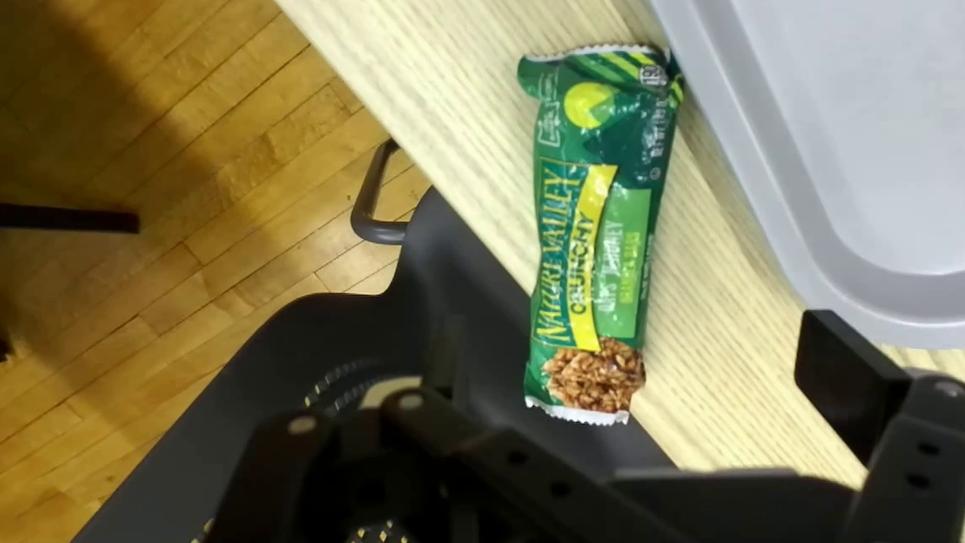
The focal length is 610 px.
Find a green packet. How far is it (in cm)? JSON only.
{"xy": [607, 89], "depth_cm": 17.8}
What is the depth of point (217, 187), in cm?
106.0
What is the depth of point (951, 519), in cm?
7.5
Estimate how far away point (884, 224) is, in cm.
20.1
